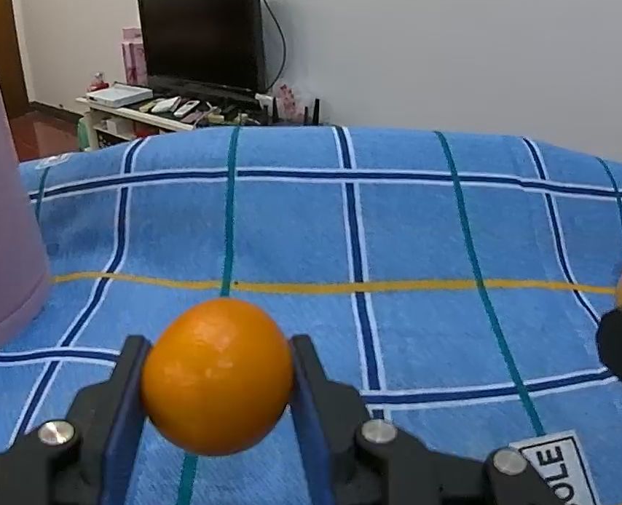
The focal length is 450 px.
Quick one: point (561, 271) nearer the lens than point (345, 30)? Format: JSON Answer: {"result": true}
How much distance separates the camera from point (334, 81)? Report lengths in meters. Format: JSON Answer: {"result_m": 1.579}
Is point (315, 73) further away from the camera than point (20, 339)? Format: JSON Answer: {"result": true}
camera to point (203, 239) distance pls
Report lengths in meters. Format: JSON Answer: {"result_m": 0.281}
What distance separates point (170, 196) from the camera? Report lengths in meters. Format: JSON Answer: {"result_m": 0.290}
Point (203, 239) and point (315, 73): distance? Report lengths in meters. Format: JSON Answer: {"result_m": 1.499}
